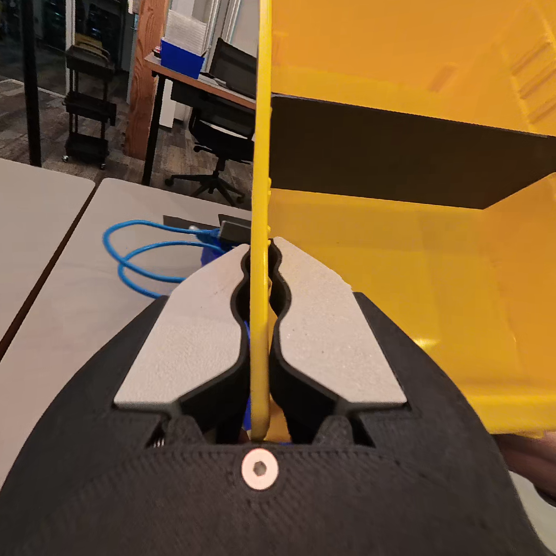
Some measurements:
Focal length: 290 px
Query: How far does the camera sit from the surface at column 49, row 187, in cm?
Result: 55.2 cm.
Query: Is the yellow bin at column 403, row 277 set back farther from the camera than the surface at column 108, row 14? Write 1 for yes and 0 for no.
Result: 0
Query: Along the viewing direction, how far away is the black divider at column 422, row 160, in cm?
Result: 18.1 cm.
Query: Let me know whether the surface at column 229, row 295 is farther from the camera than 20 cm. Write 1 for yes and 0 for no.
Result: 0
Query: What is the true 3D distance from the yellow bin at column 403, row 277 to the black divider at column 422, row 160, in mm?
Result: 75 mm.
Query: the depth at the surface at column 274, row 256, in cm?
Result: 11.4 cm.
